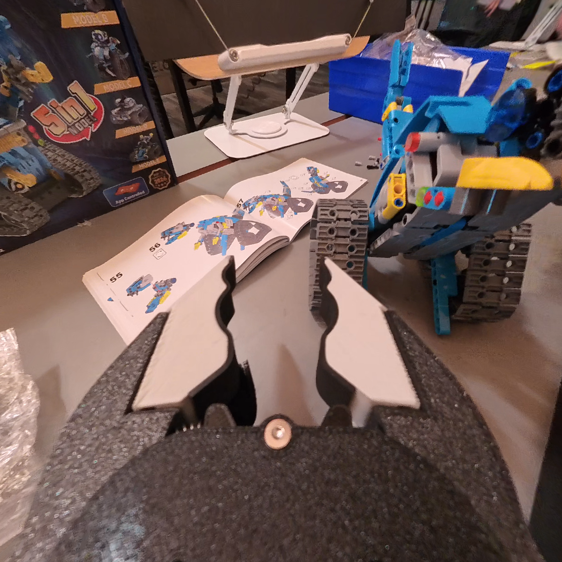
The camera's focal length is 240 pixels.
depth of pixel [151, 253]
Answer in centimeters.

25.4 centimeters

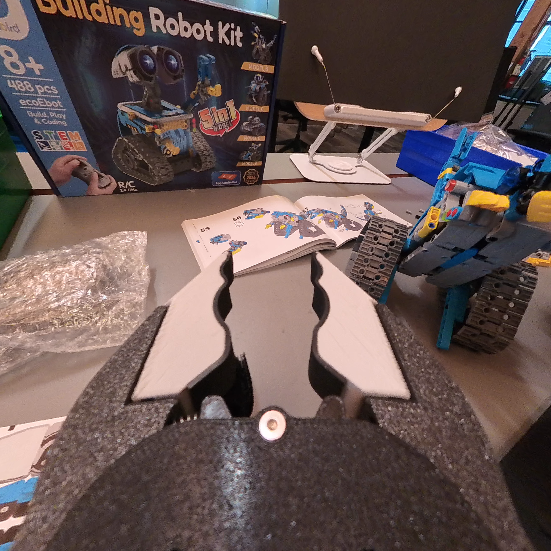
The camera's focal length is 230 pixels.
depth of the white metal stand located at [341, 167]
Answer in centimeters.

55.6 centimeters

